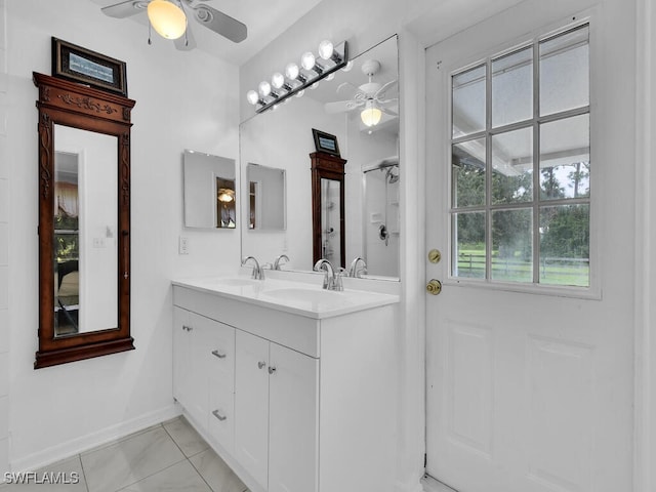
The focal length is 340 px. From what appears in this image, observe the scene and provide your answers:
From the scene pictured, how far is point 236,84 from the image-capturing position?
2465mm

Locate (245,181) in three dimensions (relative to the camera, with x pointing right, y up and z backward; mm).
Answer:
(-594, 461, -2414)

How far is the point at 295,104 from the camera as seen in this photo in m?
2.09

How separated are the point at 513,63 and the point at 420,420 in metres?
1.56

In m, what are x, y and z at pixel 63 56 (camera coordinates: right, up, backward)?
(-1.36, 0.97, -1.73)

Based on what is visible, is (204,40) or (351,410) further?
(204,40)

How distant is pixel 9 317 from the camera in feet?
5.25

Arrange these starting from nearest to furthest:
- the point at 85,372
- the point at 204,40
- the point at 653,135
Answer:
the point at 653,135
the point at 85,372
the point at 204,40

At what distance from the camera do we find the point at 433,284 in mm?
1516

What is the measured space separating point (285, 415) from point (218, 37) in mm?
2213

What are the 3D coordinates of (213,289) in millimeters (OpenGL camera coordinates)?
(-586, -223, -1720)

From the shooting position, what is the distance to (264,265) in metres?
2.31

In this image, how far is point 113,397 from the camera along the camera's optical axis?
75.6 inches

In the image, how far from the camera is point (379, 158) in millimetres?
1608

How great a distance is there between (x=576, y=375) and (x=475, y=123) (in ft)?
3.39

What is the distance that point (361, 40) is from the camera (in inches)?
64.3

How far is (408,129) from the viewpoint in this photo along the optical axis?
1485 millimetres

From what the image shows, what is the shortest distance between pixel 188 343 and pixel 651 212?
2142mm

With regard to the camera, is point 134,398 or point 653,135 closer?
point 653,135

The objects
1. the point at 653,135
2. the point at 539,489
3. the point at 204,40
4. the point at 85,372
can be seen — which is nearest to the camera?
the point at 653,135

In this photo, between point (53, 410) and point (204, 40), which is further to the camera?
point (204, 40)

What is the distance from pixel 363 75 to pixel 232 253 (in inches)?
57.5

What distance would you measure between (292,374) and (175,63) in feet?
6.78
